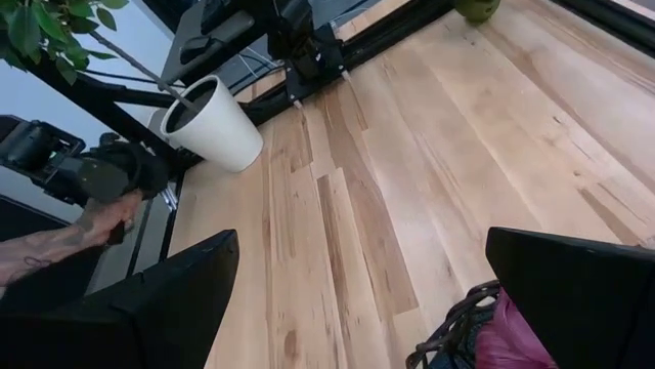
What's the distance from my viewpoint to the surface at (187, 331)?
(1) 0.03m
(2) 0.07m
(3) 0.12m
(4) 0.05m
=> 2
Determine whether the surface at (421, 84) is located at a distance greater than 0.64m from the camera.
(1) No
(2) Yes
=> 1
distance the surface at (634, 176) and the surface at (421, 84)
(1) 0.29m
(2) 0.56m
(3) 1.10m
=> 1
Quick sanity check: the surface at (154, 47) more than 5m out from the camera?
(1) No
(2) Yes
=> 1
Estimate how far from the lens the surface at (112, 114) is.
(1) 0.61m
(2) 0.36m
=> 1
